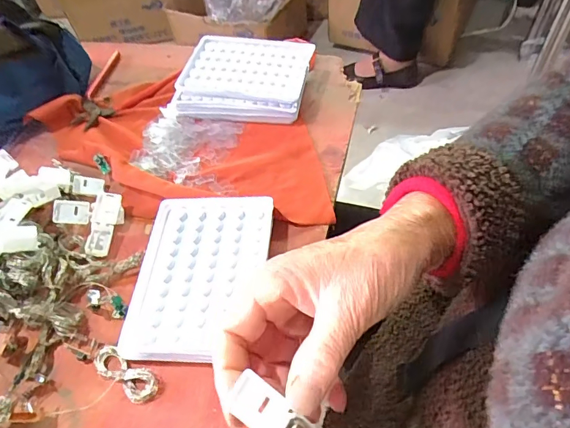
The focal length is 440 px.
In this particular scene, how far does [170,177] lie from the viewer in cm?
41.4

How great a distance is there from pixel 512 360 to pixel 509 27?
146.4cm

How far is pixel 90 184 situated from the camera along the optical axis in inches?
16.16

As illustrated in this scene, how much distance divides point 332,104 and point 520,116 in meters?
0.216

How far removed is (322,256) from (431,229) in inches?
2.63

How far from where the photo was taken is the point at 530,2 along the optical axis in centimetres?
143.2

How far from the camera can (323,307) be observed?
22.3 centimetres

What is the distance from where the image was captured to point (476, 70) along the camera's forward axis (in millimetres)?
1276

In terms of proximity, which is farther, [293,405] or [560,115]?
[560,115]

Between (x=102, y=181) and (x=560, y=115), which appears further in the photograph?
(x=102, y=181)

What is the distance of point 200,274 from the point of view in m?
0.321

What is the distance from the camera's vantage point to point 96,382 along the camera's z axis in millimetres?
298

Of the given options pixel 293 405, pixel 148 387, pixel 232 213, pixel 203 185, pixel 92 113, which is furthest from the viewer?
pixel 92 113

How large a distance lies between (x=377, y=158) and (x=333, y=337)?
0.641 metres

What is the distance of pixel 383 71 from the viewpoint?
124.0 centimetres

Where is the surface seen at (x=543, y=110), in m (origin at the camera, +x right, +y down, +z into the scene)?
(0.173, -0.069, 0.294)

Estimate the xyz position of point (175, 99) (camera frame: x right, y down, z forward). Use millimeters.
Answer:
(-116, -121, 463)

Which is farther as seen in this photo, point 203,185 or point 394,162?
point 394,162

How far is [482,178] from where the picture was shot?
0.256m

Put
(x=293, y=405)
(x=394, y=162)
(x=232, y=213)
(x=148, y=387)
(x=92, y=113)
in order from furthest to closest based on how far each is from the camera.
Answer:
(x=394, y=162), (x=92, y=113), (x=232, y=213), (x=148, y=387), (x=293, y=405)

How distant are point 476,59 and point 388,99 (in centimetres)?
31.6

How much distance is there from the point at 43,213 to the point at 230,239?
0.602 feet

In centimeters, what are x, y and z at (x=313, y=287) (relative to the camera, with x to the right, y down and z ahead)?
(1.5, 3.8, 22.9)
